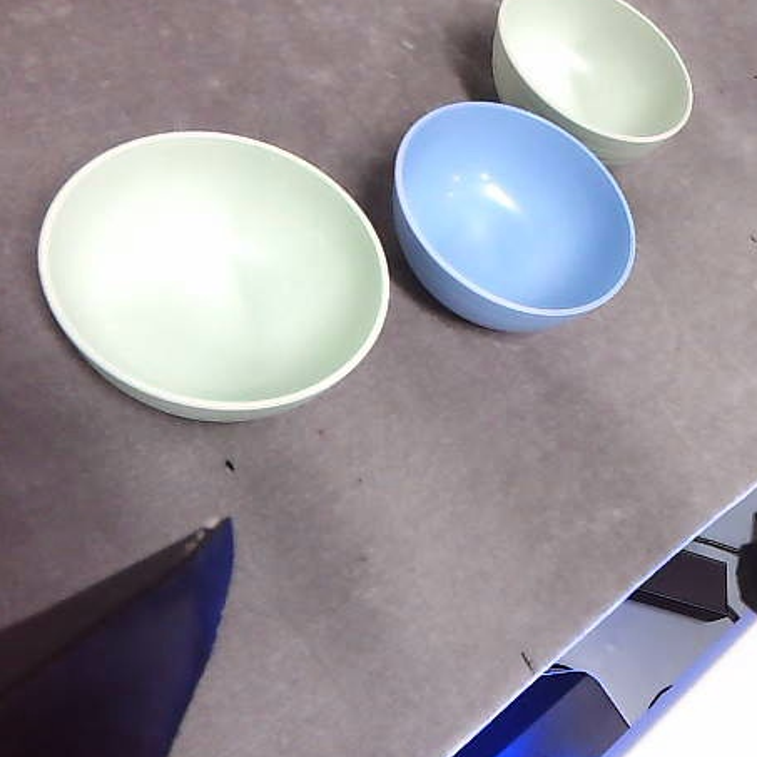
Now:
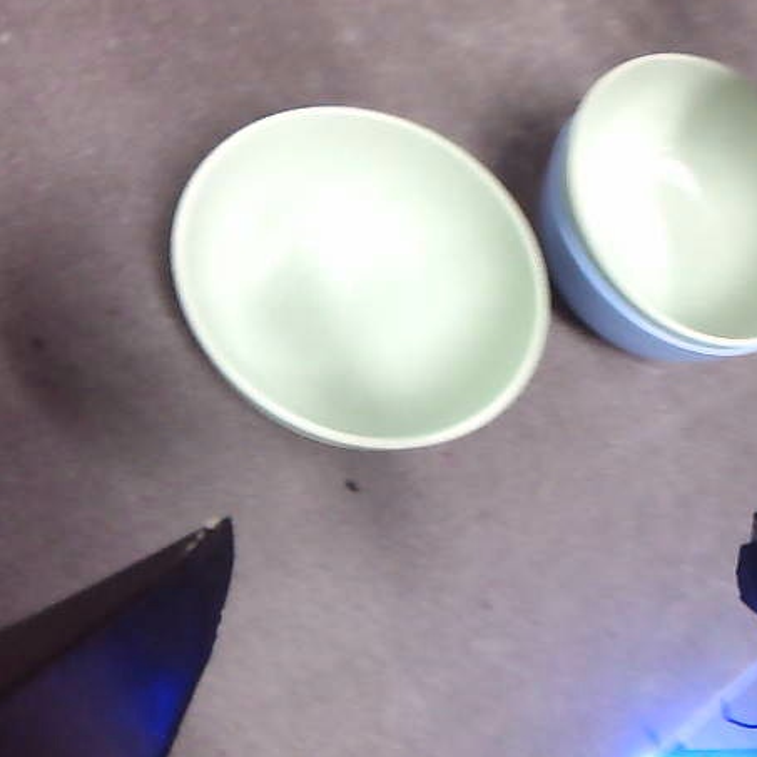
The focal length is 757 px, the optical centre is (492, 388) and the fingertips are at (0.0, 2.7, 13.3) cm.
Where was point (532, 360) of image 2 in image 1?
[381, 319]
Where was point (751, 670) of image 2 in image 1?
[619, 599]
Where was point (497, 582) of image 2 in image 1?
[373, 538]
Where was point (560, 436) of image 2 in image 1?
[428, 409]
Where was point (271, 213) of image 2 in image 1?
[137, 229]
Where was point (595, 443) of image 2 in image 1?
[461, 413]
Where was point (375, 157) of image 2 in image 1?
[230, 173]
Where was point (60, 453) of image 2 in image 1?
out of view
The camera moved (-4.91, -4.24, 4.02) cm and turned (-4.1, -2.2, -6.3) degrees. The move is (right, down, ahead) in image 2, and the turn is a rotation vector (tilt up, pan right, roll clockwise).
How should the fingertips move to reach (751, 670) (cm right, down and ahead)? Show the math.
Match in image 1: (619, 599)
Lens distortion: small
Corrected for the turn = (619, 599) rotated by (4.1, 2.2, 6.3) degrees = (626, 557)
Shift in x = 626 - 751 = -125 px
Pixels from centre = 626 - 492 = 134 px
Depth = (focal length * move right - pixels from centre * move ahead) / shift = (757 * (-4.91) - 134 * 4.02) / (-125) = (-3716.87 - 538.68) / (-125) = -4255.55 / (-125) = 34.0 cm
Right of the camera = (x - centre x) * depth / focal length = (751 - 492) * 34.0 / 757 = 11.6 cm
Down from the camera = (y - centre y) * depth / focal length = (670 - 388) * 34.0 / 757 = 12.7 cm
From the fingertips = (right, down, depth) - fingertips = (11.6, 12.7, 34.0) - (0.0, 2.7, 13.3) = (11.6, 10.0, 20.7) cm
If I closed now, would that point be between the fingertips? no
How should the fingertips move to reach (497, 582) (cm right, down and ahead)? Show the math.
Match in image 1: (373, 538)
Lens distortion: small
Corrected for the turn = (373, 538) rotated by (4.1, 2.2, 6.3) degrees = (391, 470)
Shift in y = 470 - 582 = -112 px
Pixels from centre = 470 - 388 = 82 px
Depth = (focal length * move down - pixels from centre * move ahead) / shift = (757 * (-4.24) - 82 * 4.02) / (-112) = (-3209.68 - 329.64) / (-112) = -3539.32 / (-112) = 31.6 cm
Right of the camera = (x - centre x) * depth / focal length = (497 - 492) * 31.6 / 757 = 0.2 cm
Down from the camera = (y - centre y) * depth / focal length = (582 - 388) * 31.6 / 757 = 8.1 cm
From the fingertips = (right, down, depth) - fingertips = (0.2, 8.1, 31.6) - (0.0, 2.7, 13.3) = (0.2, 5.4, 18.3) cm
If I closed now, would that point be between the fingertips? no
